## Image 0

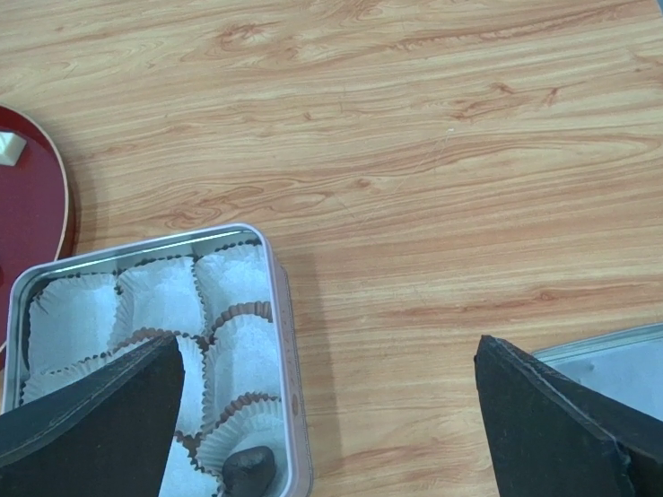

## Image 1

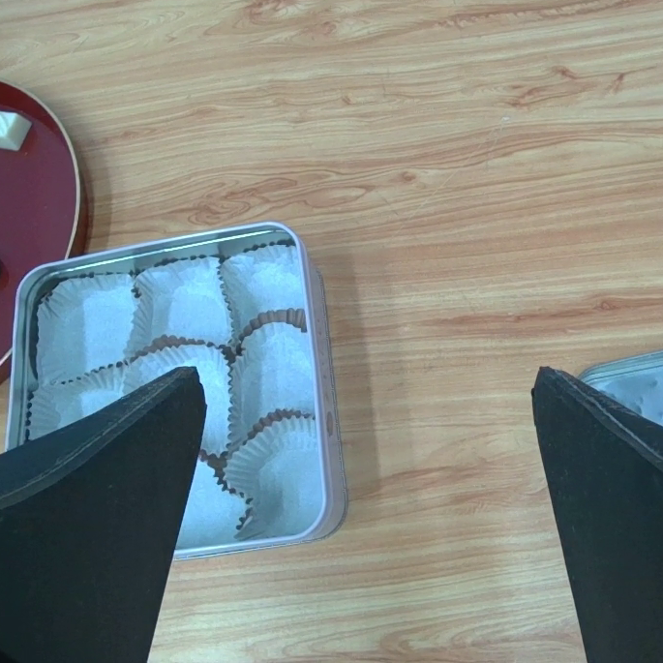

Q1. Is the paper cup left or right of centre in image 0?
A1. left

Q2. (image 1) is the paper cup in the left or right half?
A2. left

